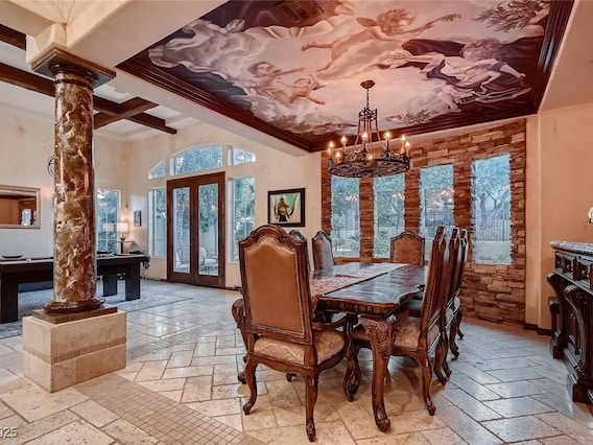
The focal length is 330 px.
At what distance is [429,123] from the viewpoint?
15.5 feet

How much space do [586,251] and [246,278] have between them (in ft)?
6.95

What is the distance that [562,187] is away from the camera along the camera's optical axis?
3.84m

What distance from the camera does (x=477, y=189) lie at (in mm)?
4706

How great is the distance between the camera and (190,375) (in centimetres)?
272

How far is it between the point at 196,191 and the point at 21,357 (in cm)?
481

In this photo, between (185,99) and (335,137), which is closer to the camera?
(185,99)

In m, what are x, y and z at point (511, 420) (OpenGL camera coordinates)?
(1.33, -1.23, -2.10)

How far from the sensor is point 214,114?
3999 mm

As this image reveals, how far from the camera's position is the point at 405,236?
461cm

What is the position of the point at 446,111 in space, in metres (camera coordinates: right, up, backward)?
(1.92, 1.42, -4.30)

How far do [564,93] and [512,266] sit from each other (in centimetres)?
207

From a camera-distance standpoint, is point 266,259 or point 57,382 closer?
point 266,259

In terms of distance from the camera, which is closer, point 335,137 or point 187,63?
point 187,63

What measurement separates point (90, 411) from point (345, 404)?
1.68 metres

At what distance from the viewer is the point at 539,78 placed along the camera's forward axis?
3305mm

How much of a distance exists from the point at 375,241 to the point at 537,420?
353 cm

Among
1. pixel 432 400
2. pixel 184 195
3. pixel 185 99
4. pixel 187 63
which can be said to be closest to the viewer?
pixel 432 400

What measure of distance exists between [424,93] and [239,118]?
2.25 meters

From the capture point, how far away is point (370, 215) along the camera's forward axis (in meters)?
5.52

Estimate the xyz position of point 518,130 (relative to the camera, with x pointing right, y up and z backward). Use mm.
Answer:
(2781, 1159, -4225)

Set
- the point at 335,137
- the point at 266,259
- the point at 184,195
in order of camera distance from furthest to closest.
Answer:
the point at 184,195 → the point at 335,137 → the point at 266,259

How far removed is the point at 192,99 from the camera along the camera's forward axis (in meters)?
3.67
